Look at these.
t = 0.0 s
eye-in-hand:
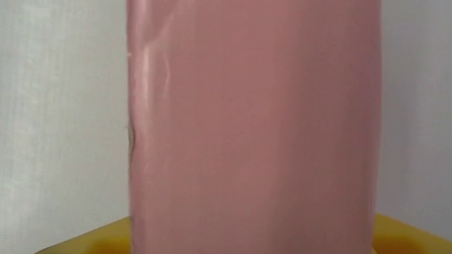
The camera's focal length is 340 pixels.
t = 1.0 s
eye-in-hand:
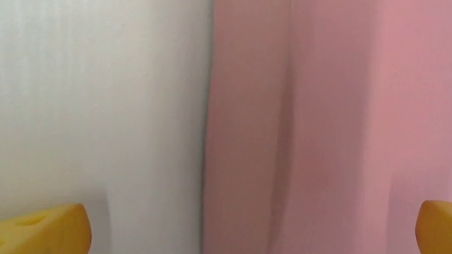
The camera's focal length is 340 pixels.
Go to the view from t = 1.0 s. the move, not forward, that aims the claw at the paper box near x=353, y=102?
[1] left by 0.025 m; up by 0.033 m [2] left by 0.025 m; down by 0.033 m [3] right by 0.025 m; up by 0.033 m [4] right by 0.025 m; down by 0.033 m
3

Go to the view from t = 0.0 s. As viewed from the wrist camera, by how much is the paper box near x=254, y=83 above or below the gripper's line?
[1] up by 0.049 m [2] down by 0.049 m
1

